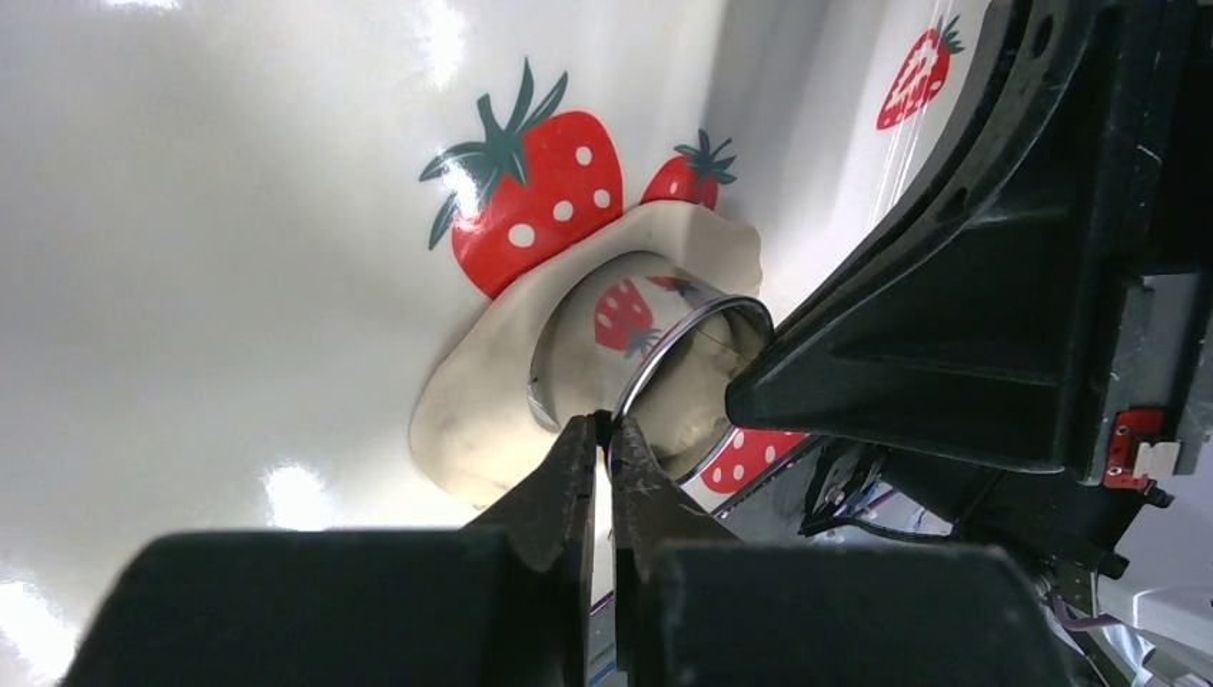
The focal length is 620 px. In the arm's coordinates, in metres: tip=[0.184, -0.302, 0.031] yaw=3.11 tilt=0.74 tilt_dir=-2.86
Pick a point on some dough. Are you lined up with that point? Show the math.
Dough: pixel (472, 415)
Going straight down, the gripper lands at: (562, 395)
Gap right in the picture ≈ -0.022 m
Gap up in the picture ≈ 0.002 m
Picture right, in the arm's axes = (cos(yaw), sin(yaw)) = (cos(3.11), sin(3.11)) = (-1.000, 0.032)
Picture up, in the arm's axes = (-sin(yaw), cos(yaw)) = (-0.032, -1.000)
Move = gap right · picture right + gap up · picture up = -0.022 · (-1.000, 0.032) + 0.002 · (-0.032, -1.000) = (0.022, -0.003) m
New position = tip + move = (0.184, -0.302) + (0.022, -0.003) = (0.206, -0.305) m
Length of the move = √(0.022² + (-0.003)²) = 0.022 m
Lined up (within 0.02 m)? 0.022 ≥ 0.02, so no
